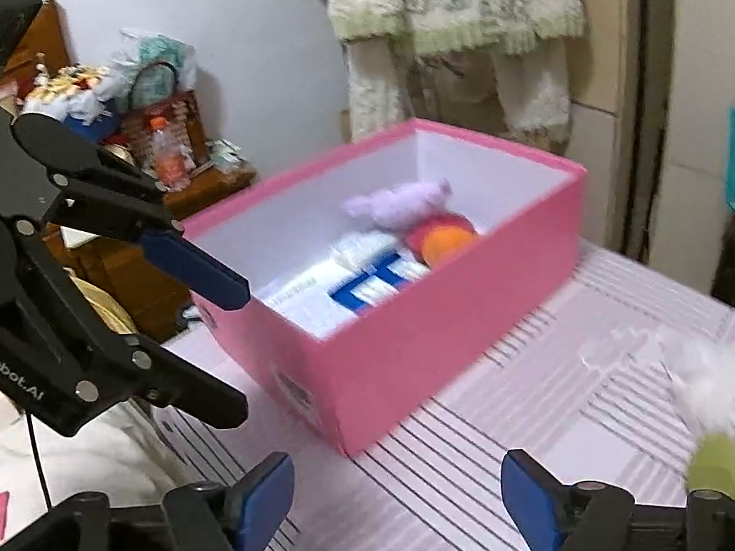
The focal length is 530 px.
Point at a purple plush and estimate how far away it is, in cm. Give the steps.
Pixel: (402, 208)
Endpoints: (394, 187), (405, 230)
Size in pixels = √((405 - 394)² + (230 - 187)²) = 44 px
Physical size ≈ 4.2 cm
Depth = focal length · physical size / size in pixels = 530 · 4.2 / 44 = 50.6 cm
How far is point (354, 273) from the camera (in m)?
0.51
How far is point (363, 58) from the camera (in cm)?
95.1
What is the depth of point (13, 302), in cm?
12.6
